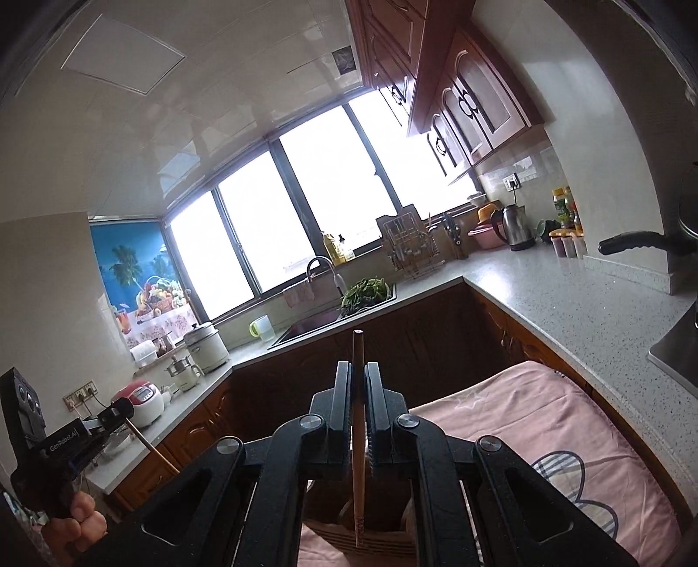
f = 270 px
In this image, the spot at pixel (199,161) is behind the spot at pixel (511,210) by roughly 0.56 metres.
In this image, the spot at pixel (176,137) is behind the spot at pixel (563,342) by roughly 0.80 metres.
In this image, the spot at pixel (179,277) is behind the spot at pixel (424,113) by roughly 0.95 metres.
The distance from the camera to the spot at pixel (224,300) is 2.29 metres.
